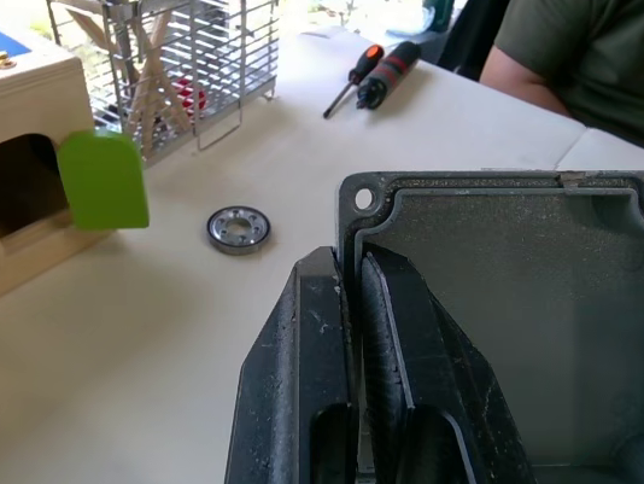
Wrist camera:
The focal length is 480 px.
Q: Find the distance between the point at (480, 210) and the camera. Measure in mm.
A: Roughly 102 mm.
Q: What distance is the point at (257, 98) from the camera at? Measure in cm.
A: Roughly 45.9 cm.
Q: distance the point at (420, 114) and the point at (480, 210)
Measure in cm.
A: Roughly 39.4 cm.
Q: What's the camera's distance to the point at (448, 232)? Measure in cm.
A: Roughly 10.2 cm.
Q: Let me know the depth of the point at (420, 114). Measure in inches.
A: Roughly 18.6 in.
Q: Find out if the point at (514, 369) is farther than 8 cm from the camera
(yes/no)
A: Yes.
